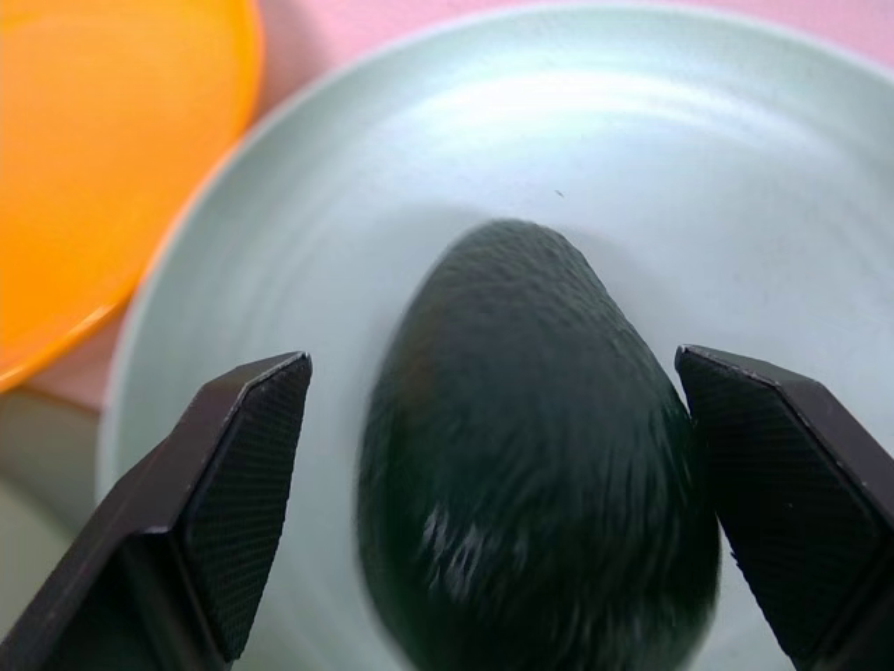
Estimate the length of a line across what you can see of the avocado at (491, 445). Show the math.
True span ~ 5.5 cm
Edge pixels: (361, 445), (696, 445)
Span in pixels = 696 - 361 = 335 px
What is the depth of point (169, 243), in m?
0.127
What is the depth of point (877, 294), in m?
0.125
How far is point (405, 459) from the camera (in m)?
0.082
